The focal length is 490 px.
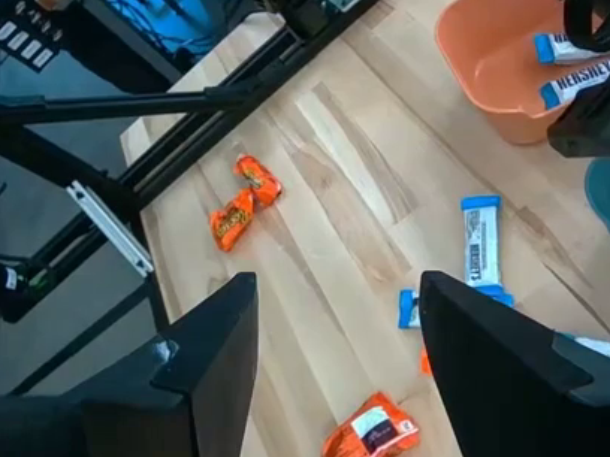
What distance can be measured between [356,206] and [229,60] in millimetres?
367

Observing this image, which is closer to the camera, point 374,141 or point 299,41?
point 374,141

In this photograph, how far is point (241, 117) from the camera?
2.166 feet

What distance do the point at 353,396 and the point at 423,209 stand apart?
0.185 metres

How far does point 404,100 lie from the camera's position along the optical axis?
0.529m

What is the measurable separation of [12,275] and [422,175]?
628 mm

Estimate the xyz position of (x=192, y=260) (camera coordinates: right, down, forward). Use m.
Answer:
(-0.141, 0.040, 0.608)

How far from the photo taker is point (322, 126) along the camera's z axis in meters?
0.580

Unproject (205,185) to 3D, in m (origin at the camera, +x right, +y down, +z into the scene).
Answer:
(-0.133, -0.058, 0.651)

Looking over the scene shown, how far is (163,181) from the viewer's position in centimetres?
68.9

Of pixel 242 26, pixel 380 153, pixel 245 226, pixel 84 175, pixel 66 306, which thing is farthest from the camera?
pixel 66 306

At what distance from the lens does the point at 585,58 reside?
42.6 centimetres

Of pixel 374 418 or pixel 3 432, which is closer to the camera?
pixel 3 432

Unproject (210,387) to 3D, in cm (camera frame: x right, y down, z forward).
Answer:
(-1.3, 2.1, 6.5)

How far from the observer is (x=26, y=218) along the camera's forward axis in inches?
104.26

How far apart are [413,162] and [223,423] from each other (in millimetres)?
448

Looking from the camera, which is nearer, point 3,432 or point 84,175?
point 3,432

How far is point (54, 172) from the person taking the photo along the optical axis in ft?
1.979

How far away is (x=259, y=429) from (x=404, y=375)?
0.154m

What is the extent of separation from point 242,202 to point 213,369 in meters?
0.513

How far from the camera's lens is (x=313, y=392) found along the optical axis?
45.3 cm

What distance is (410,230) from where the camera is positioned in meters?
0.464

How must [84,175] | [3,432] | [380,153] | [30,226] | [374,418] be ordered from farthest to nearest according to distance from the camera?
[30,226] → [84,175] → [380,153] → [374,418] → [3,432]
